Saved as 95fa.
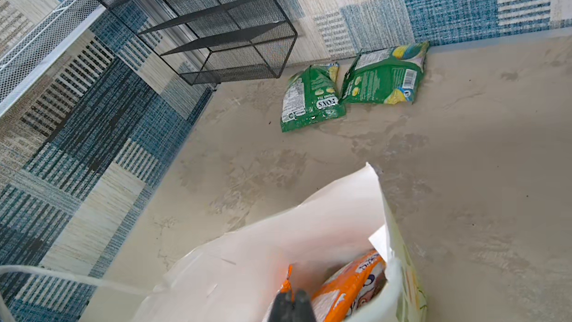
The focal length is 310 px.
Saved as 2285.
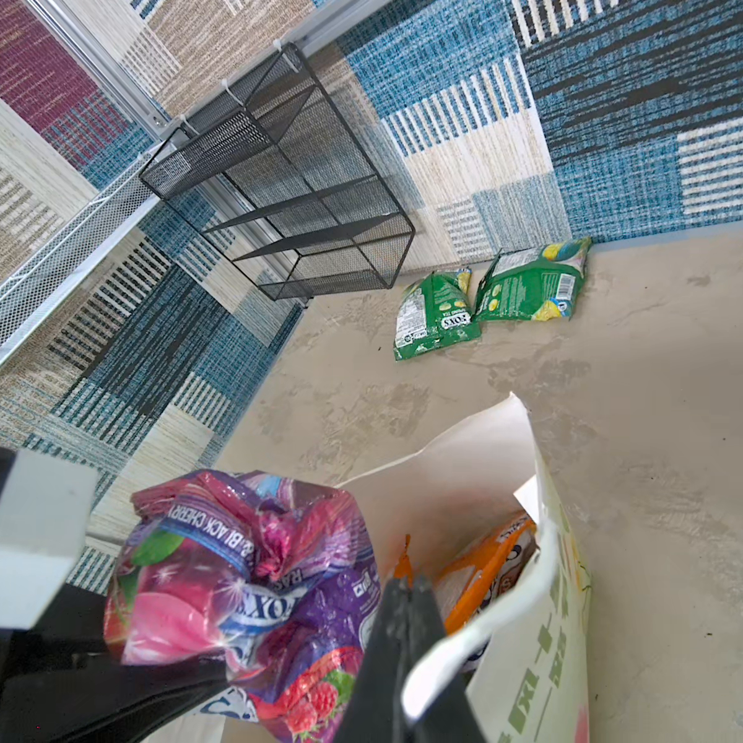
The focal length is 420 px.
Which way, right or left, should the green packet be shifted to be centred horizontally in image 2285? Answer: left
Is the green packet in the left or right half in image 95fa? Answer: right
